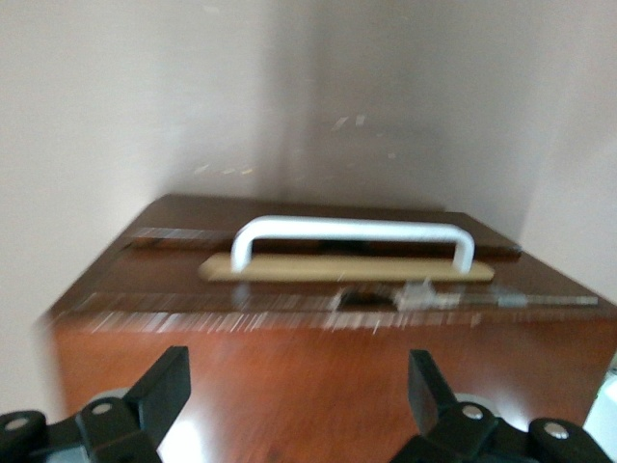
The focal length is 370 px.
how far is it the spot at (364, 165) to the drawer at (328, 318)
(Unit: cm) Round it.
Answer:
Approximately 23 cm.
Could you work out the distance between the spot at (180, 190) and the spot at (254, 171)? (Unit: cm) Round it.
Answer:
Around 8 cm, point to point.
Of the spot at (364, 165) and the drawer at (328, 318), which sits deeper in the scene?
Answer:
Looks like the spot at (364, 165).
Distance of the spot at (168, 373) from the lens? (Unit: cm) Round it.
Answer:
About 13 cm from the camera.
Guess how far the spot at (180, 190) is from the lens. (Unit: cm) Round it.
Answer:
It's roughly 37 cm from the lens.
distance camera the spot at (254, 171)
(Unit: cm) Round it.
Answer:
The depth is 38 cm.
